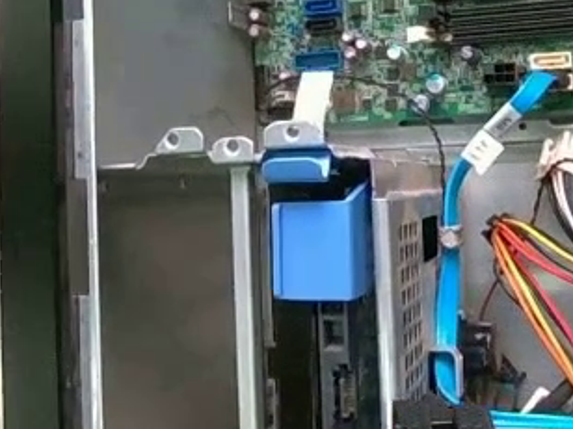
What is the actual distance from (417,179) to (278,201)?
65mm

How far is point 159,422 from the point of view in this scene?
0.897 feet

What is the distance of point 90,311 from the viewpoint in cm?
21.3

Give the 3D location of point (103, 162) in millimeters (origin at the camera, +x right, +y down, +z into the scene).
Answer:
(-61, -18, 259)

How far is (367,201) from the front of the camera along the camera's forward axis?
20.2cm

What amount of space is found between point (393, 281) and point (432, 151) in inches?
5.31

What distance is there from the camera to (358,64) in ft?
1.086

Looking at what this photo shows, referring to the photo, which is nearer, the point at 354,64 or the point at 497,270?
the point at 497,270

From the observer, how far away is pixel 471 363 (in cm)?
29.7

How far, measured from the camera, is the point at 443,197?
0.889ft

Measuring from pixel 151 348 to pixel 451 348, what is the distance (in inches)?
4.17

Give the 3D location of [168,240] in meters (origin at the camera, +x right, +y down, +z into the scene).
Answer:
(-0.044, 0.009, 0.289)

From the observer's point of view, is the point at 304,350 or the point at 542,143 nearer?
the point at 304,350

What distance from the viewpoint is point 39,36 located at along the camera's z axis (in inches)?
8.13

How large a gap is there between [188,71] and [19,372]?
0.141 m

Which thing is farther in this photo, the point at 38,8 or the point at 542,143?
the point at 542,143

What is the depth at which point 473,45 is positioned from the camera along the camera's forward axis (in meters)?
0.309

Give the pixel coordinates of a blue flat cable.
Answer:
(453,255)
